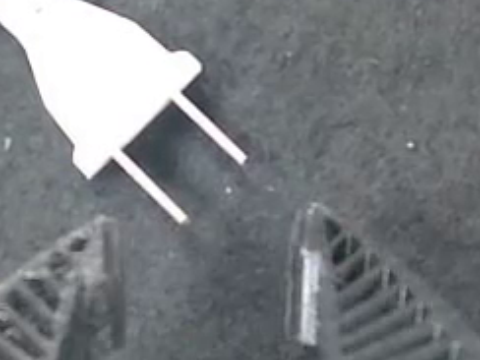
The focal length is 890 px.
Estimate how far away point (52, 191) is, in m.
0.144
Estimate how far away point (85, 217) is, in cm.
14.4
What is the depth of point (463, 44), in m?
0.145
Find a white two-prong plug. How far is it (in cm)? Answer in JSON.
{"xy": [105, 75], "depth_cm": 13.7}
